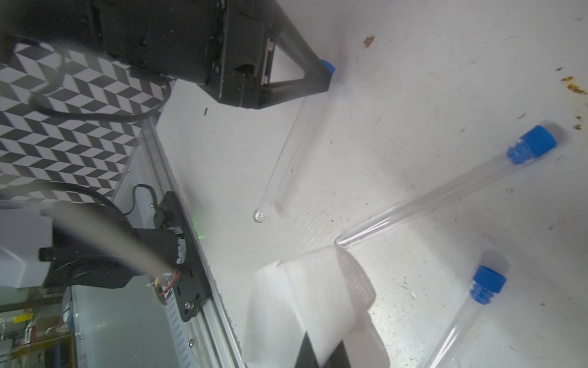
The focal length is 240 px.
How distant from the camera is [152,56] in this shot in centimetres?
15.5

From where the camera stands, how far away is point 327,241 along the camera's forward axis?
0.727ft

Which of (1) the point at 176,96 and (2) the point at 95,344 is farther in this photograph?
(2) the point at 95,344

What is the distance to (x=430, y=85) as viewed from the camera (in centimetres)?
19.1

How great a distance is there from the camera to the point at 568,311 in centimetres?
12.0

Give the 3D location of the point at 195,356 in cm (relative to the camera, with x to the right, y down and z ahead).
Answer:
(-13.8, 22.6, 32.1)

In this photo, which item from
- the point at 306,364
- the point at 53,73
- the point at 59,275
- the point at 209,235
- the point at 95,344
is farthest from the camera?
the point at 95,344

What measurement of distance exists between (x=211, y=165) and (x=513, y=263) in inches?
14.04

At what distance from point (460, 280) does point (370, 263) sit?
64 mm

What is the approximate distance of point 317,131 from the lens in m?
0.25

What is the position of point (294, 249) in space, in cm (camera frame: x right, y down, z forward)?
(0.1, 6.5, 24.4)

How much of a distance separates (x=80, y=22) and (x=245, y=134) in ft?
0.65

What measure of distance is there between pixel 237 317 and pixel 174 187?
0.824 feet

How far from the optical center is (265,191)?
28.6 centimetres

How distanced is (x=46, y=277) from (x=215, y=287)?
0.17 meters

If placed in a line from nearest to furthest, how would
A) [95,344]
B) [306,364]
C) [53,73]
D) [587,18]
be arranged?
[306,364] → [587,18] → [53,73] → [95,344]

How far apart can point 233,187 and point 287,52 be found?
180 millimetres

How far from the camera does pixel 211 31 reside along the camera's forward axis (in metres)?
0.16

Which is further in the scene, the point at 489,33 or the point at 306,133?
the point at 306,133

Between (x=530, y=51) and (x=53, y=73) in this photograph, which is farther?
(x=53, y=73)

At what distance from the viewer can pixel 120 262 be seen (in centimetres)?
30.1

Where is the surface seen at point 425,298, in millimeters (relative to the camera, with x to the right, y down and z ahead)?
(98, 79, 164)

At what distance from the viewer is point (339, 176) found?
0.743 feet
